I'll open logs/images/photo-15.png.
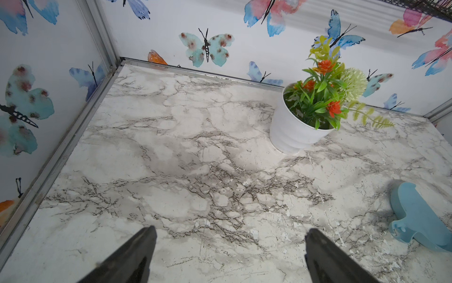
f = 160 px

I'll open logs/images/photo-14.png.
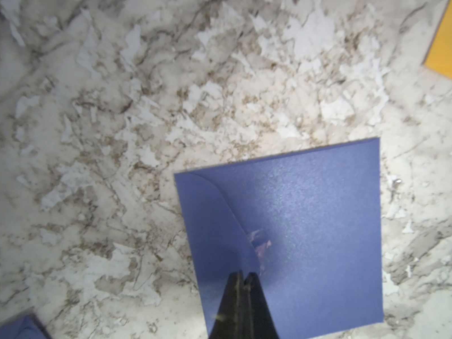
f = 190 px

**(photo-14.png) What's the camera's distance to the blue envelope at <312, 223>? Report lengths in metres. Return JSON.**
{"value_m": 0.101}

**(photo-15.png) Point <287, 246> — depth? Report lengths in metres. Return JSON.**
{"value_m": 0.285}

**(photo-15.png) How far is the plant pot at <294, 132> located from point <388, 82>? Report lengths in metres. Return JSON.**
{"value_m": 0.487}

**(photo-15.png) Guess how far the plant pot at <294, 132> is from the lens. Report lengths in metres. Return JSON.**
{"value_m": 0.316}

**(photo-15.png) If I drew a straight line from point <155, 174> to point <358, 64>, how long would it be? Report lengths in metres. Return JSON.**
{"value_m": 0.638}

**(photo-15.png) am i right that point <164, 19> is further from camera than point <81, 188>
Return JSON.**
{"value": true}

